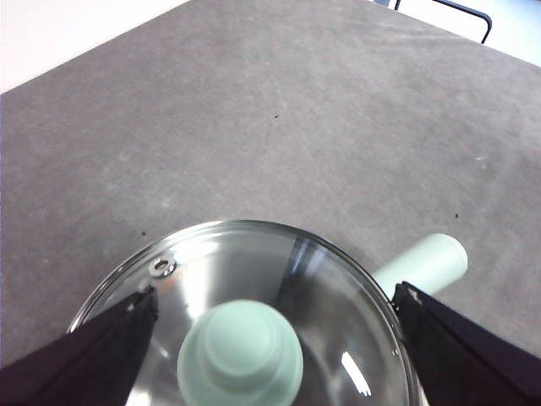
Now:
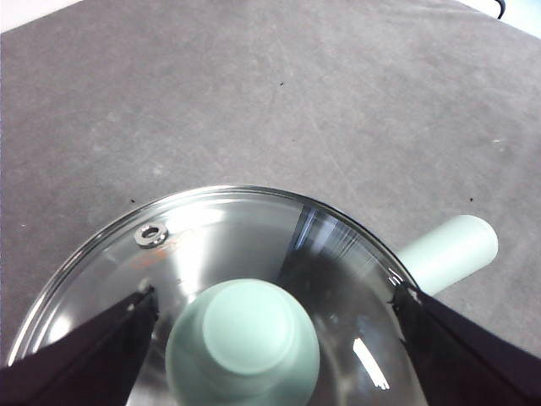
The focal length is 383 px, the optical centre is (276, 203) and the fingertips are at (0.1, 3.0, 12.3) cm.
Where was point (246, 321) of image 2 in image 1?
[239, 333]
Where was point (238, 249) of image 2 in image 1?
[238, 275]
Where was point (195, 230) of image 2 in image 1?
[199, 260]
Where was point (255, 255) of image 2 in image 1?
[253, 280]
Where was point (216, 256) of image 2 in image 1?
[218, 282]
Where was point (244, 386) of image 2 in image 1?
[239, 385]
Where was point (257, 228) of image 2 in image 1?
[254, 256]
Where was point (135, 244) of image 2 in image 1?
[149, 275]
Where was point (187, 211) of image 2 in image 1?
[191, 244]
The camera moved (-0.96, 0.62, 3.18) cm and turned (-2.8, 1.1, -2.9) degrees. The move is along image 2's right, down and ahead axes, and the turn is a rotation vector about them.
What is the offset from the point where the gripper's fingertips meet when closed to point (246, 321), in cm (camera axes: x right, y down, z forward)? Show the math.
Same point in image 1: (239, 333)
Lens distortion: small
Without the rotation = (239, 333) rotated by (2.8, -1.1, 2.9) degrees = (226, 311)
Shift in x = 226 - 246 = -20 px
Pixels from centre = 226 - 276 = -50 px
Depth = (focal length * move right - pixels from centre * move ahead) / shift = (383 * (-0.96) - (-50) * 3.18) / (-20) = (-367.68 - (-159)) / (-20) = -208.68 / (-20) = 10.4 cm
Right of the camera = (x - centre x) * depth / focal length = (246 - 276) * 10.4 / 383 = -0.8 cm
Down from the camera = (y - centre y) * depth / focal length = (321 - 203) * 10.4 / 383 = 3.2 cm
Offset = (right, down, depth) - fingertips = (-0.8, 3.2, 10.4) - (0.1, 3.0, 12.3) = (-0.9, 0.2, -1.9) cm
Between the fingers? yes
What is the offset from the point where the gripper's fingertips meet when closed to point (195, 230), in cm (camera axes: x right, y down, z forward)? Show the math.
Same point in image 1: (199, 260)
Lens distortion: small
Without the rotation = (199, 260) rotated by (2.8, -1.1, 2.9) degrees = (189, 237)
Shift in y = 237 - 230 = 7 px, too small to triangulate
Depth: about 16.5 cm
Right of the camera = (x - centre x) * depth / focal length = (195 - 276) * 16.5 / 383 = -3.5 cm
Down from the camera = (y - centre y) * depth / focal length = (230 - 203) * 16.5 / 383 = 1.2 cm
Offset = (right, down, depth) - fingertips = (-3.5, 1.2, 16.5) - (0.1, 3.0, 12.3) = (-3.6, -1.8, 4.2) cm
Between the fingers? no
